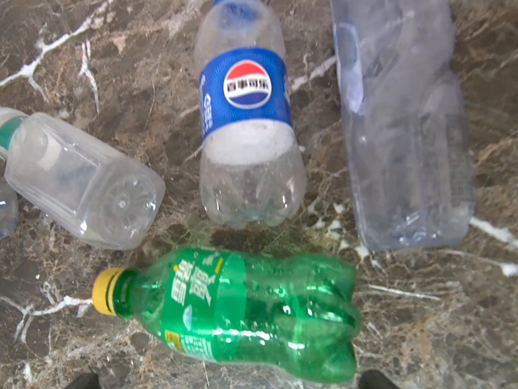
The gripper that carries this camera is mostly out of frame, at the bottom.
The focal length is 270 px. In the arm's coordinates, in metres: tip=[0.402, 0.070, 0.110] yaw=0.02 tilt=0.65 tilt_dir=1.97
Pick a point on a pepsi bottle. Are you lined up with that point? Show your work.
Pepsi bottle: pixel (252, 172)
Where the gripper would land if it went straight down: (249, 350)
Gap right in the picture ≈ 0.005 m
Gap up in the picture ≈ 0.083 m
Picture right, in the arm's axes = (cos(yaw), sin(yaw)) = (cos(0.02), sin(0.02)) = (1.000, 0.020)
Picture up, in the arm's axes = (-sin(yaw), cos(yaw)) = (-0.020, 1.000)
Move = gap right * picture right + gap up * picture up = 0.005 * (1.000, 0.020) + 0.083 * (-0.020, 1.000) = (0.003, 0.083) m
Target = tip + move = (0.402, 0.070) + (0.003, 0.083) = (0.405, 0.153) m
Length of the move = sqrt(0.003^2 + 0.083^2) = 0.083 m
Lined up (within 0.02 m)? 0.083 >= 0.02, so no
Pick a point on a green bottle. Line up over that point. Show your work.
Green bottle: pixel (231, 307)
Where the gripper would land if it went straight down: (249, 350)
Gap right in the picture ≈ -0.008 m
Gap up in the picture ≈ 0.020 m
Picture right, in the arm's axes = (cos(yaw), sin(yaw)) = (cos(0.02), sin(0.02)) = (1.000, 0.020)
Picture up, in the arm's axes = (-sin(yaw), cos(yaw)) = (-0.020, 1.000)
Move = gap right * picture right + gap up * picture up = -0.008 * (1.000, 0.020) + 0.020 * (-0.020, 1.000) = (-0.008, 0.020) m
Target = tip + move = (0.402, 0.070) + (-0.008, 0.020) = (0.394, 0.090) m
Length of the move = sqrt((-0.008)^2 + 0.020^2) = 0.022 m
Lined up already (within 0.02 m)? 0.022 >= 0.02, so no
